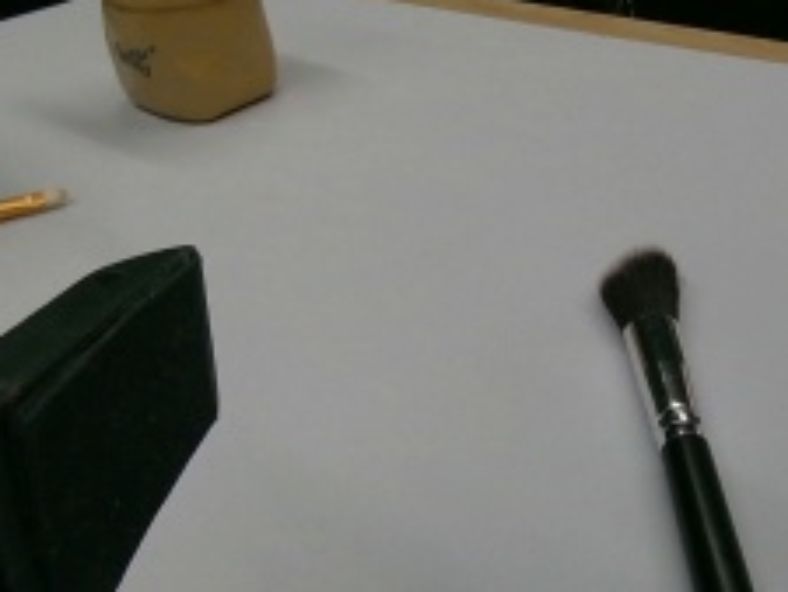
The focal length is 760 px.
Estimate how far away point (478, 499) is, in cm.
18.0
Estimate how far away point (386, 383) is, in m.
0.215
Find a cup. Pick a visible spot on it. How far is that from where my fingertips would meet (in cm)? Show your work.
Where the fingertips would meet: pixel (566, 288), depth ≈ 11.2 cm
Cup: pixel (183, 19), depth ≈ 35.1 cm
Forward = object depth − fingertip depth = 35.1 − 11.2 = 23.9 cm
Right of the fingertips ≈ -15.8 cm
Down from the fingertips ≈ -11.1 cm
Total distance = √(forward² + right² + down²) = √(23.9² + (-15.8)² + (-11.1)²) = 30.7 cm
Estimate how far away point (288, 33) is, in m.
0.499
